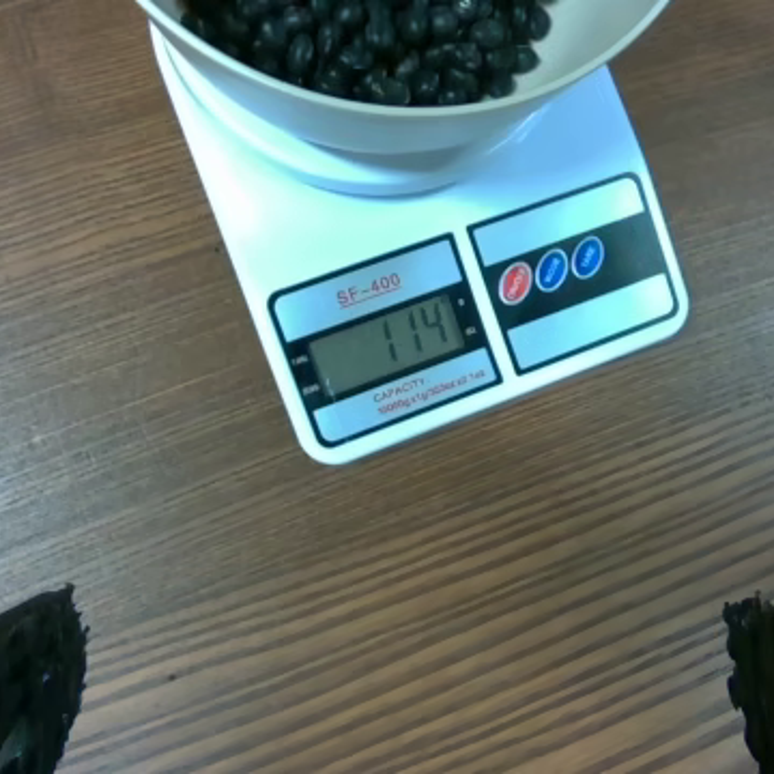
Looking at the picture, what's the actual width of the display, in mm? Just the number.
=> 19
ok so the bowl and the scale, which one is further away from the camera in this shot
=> scale
